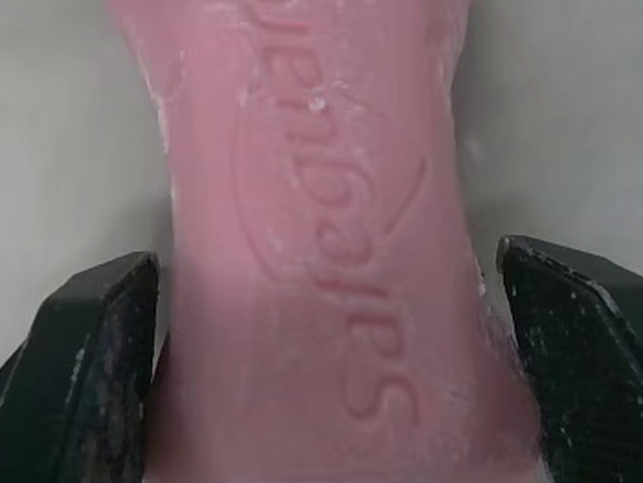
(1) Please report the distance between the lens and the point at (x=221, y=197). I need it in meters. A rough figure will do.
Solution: About 0.09 meters
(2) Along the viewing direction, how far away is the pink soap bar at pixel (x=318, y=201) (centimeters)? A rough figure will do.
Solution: About 8 centimeters
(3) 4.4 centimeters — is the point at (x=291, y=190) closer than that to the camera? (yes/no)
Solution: No
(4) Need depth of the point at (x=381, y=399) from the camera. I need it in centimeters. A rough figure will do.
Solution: About 8 centimeters
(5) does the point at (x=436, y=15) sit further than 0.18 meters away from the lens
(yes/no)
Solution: No
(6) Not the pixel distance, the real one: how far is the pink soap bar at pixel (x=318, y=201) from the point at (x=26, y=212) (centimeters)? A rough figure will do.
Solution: About 5 centimeters
